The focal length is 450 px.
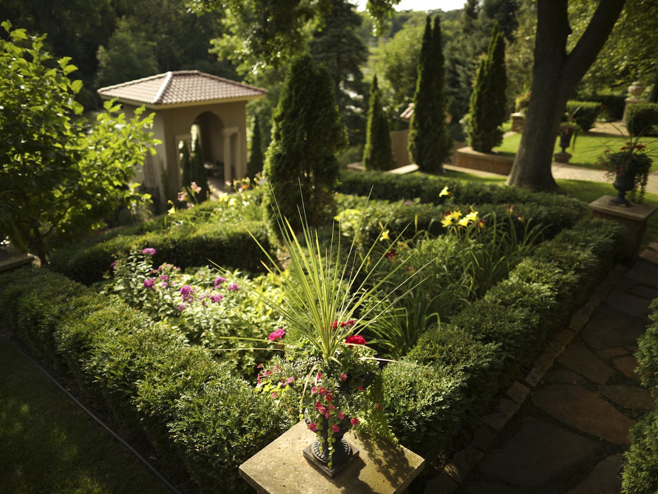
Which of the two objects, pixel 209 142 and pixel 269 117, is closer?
pixel 209 142

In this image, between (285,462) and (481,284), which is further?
(481,284)

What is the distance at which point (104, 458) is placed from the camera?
9.66ft

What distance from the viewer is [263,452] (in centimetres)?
219

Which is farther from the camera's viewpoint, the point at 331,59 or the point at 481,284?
the point at 331,59

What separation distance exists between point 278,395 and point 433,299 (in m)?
1.69

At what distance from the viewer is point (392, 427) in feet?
8.22

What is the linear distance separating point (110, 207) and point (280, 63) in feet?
17.0

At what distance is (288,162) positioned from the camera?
6.18m

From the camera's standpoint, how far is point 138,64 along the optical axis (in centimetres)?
2624

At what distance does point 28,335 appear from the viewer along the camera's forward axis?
3754mm

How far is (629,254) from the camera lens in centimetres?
551

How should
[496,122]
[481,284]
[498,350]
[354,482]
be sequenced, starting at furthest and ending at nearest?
[496,122], [481,284], [498,350], [354,482]

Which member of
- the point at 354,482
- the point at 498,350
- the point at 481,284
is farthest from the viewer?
the point at 481,284

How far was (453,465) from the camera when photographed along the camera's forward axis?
9.41 feet

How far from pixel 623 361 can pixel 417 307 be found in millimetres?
1833

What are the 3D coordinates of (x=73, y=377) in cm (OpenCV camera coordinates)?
(-217, 111, 378)

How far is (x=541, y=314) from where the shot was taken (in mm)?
3569

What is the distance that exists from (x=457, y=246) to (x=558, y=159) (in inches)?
321

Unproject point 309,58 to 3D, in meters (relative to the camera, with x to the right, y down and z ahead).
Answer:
(-0.27, -2.57, 6.10)

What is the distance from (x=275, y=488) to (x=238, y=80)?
36502mm

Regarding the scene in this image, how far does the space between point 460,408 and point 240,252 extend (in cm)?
343

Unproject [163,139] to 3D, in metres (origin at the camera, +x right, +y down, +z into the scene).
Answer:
(-5.38, -3.48, 14.52)
